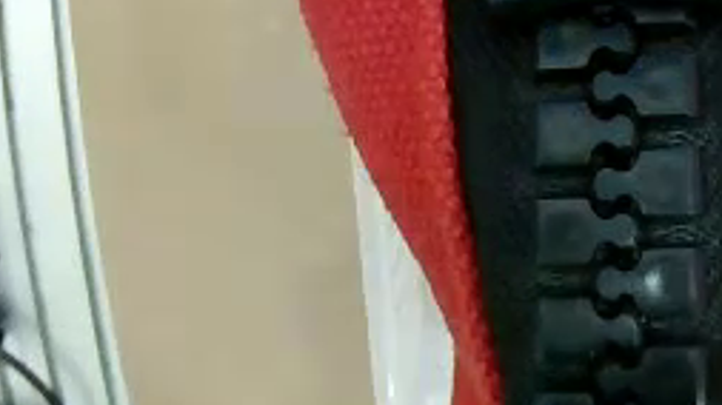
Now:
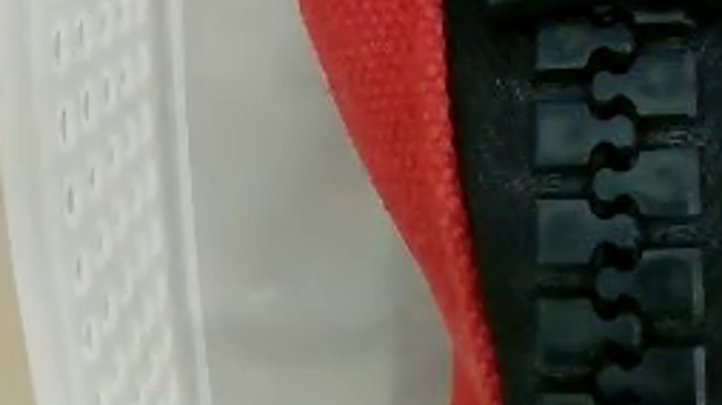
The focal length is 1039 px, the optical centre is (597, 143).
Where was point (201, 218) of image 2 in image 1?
out of view
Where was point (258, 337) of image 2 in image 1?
hidden
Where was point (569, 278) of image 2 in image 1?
on the gripper
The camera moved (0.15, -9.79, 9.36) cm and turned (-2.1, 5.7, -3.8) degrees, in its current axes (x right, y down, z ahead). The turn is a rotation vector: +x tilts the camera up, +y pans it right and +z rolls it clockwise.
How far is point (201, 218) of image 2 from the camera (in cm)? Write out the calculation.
Same point in image 1: out of view, so can't triangulate
Estimated depth ≈ 21.6 cm
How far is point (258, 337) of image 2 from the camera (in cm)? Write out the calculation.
Same point in image 1: hidden, so can't triangulate
Estimated depth ≈ 22.6 cm
